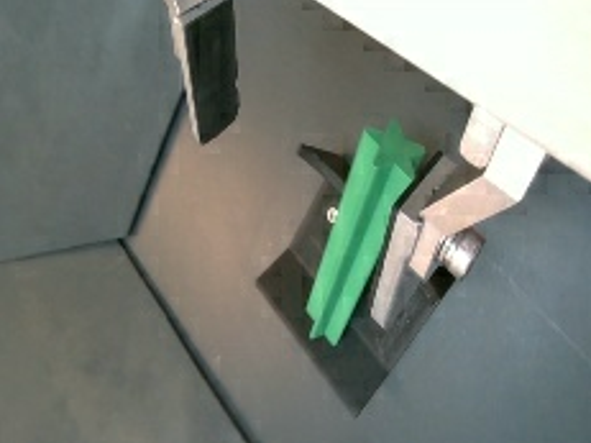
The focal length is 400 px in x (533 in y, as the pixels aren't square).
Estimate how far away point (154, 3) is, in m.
0.373
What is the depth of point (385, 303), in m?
0.130
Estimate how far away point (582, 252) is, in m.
0.261
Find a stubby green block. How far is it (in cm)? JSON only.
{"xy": [385, 165], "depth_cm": 20.8}
